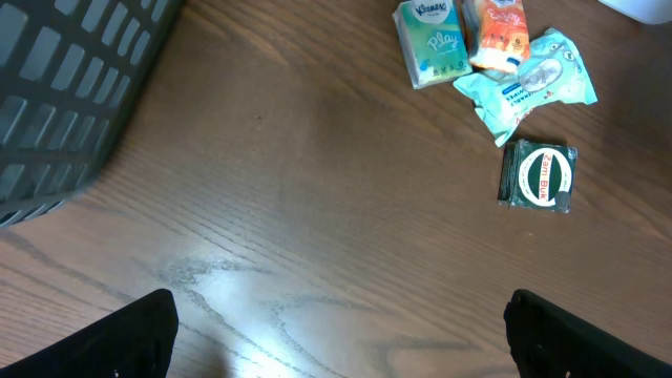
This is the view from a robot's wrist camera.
[request] Estimate the offset from the camera to the dark green packet in m, expressed along x right, y down, z forward.
[reply] 0.189, -0.022, 0.322
